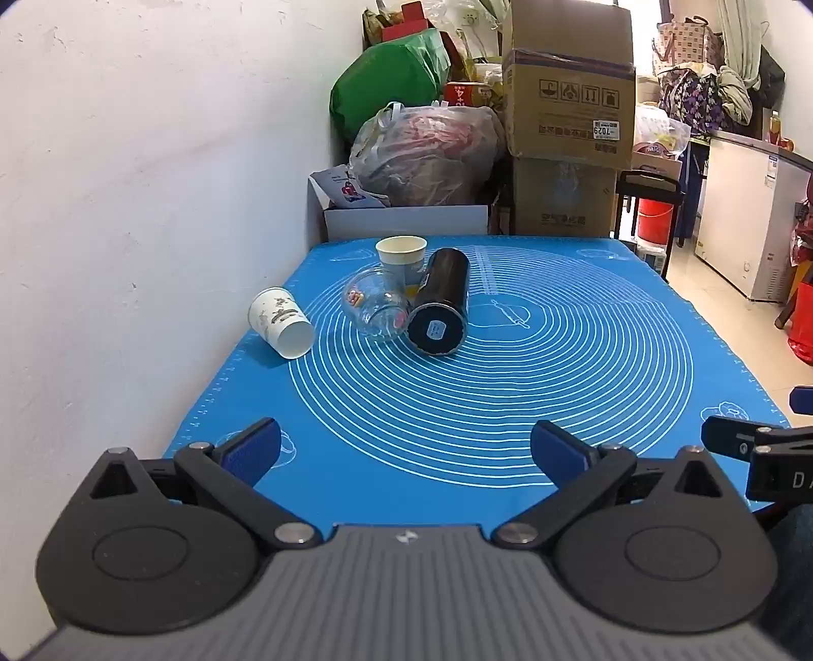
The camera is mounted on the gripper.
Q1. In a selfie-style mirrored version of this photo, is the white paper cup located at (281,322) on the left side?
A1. no

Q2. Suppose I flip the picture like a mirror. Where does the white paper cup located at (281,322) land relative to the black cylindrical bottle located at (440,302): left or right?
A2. right

